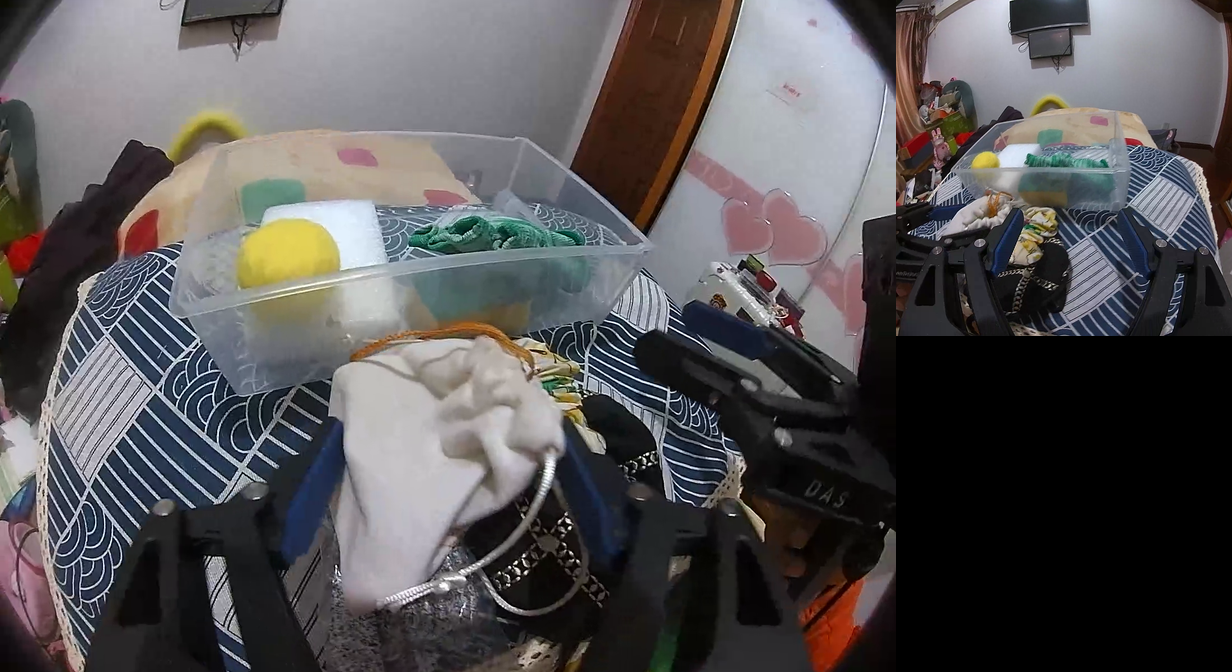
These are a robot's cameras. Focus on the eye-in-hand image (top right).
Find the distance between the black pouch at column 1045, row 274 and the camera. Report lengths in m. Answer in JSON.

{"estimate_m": 0.122}

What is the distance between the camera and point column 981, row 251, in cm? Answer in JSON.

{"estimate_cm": 6.5}

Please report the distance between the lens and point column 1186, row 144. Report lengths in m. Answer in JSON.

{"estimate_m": 1.579}

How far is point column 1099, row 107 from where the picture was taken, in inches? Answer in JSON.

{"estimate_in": 59.1}

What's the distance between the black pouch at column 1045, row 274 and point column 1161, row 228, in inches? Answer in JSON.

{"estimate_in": 5.6}

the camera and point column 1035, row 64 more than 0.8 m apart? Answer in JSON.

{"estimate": true}

